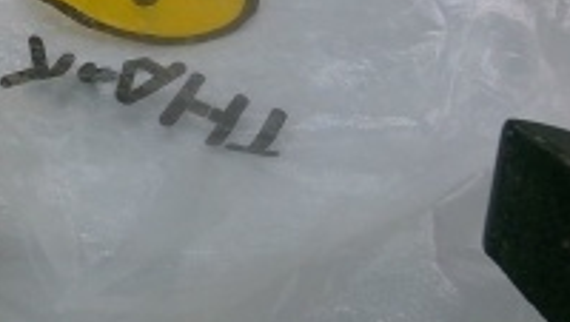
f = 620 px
The range from the camera to point (129, 163) is 20.9 centimetres.
The range from the camera to point (294, 135) is 22.4 centimetres.
In terms of distance to the camera, between point (497, 206) and point (483, 320) the larger belongs to point (483, 320).
The distance between the camera and point (411, 109) comes out to 23.5 centimetres.
